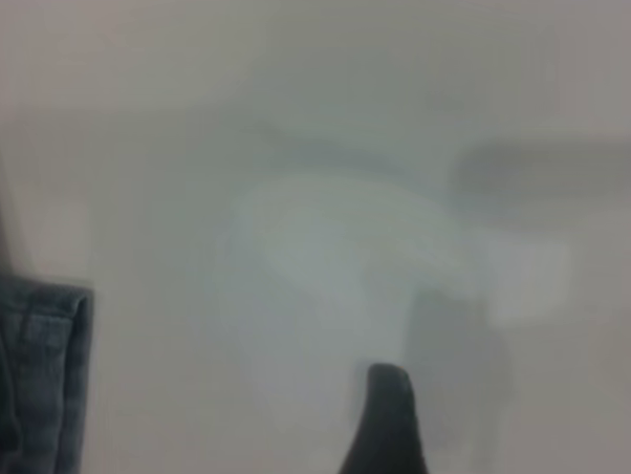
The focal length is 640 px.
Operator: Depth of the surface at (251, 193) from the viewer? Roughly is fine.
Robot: 24 centimetres
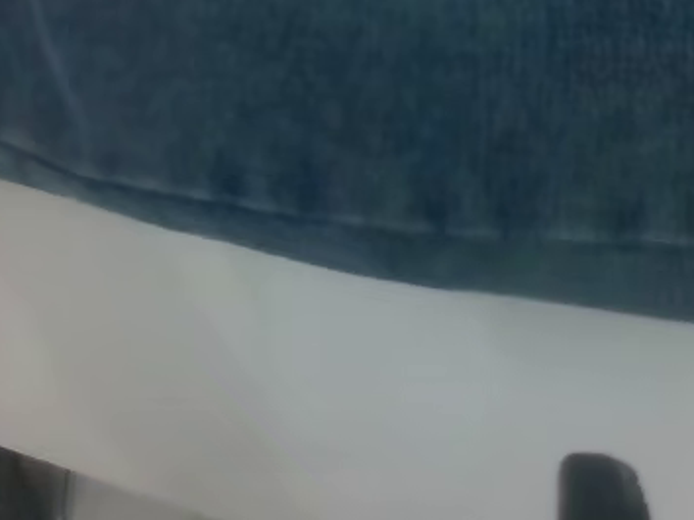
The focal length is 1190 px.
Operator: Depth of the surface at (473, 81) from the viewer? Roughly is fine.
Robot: 22 centimetres
